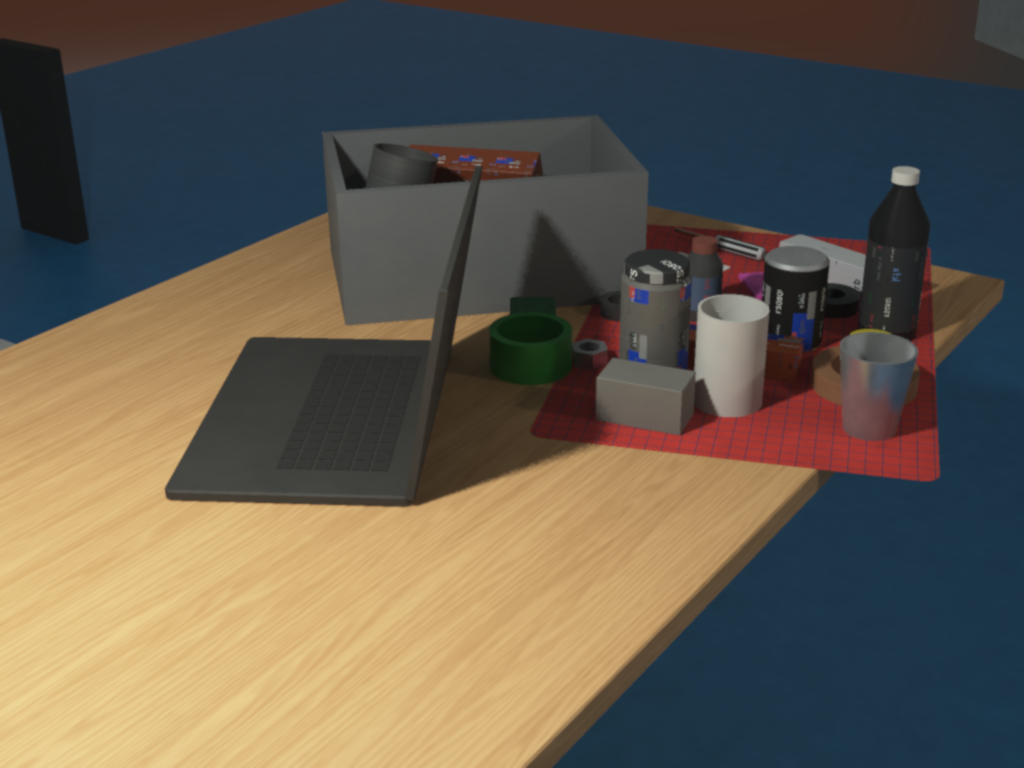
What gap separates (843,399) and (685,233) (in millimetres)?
576

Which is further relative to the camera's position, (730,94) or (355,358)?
(730,94)

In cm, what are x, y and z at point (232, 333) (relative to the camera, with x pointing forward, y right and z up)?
(170.8, -34.1, 6.2)

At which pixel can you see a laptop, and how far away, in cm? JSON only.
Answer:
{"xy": [327, 412], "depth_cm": 149.1}

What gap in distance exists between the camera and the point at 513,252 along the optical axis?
172.3 centimetres

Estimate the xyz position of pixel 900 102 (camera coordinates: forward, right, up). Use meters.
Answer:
(5.666, 1.574, 1.140)

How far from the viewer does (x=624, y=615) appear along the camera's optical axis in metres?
1.184

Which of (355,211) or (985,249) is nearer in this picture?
(355,211)

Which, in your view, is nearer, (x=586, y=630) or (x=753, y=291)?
(x=586, y=630)

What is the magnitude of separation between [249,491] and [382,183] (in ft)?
1.651

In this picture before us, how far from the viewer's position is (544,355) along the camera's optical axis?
1.559 m

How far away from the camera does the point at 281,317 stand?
1.749 metres

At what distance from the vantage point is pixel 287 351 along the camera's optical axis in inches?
64.24

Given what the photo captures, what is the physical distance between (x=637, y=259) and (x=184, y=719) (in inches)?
27.69

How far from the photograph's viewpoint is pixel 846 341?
1453 mm

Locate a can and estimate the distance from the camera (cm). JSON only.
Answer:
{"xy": [796, 293], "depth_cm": 160.0}

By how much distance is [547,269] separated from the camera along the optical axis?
5.714 feet

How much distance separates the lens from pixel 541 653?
1.138 metres

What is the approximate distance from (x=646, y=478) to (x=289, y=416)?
0.387 metres
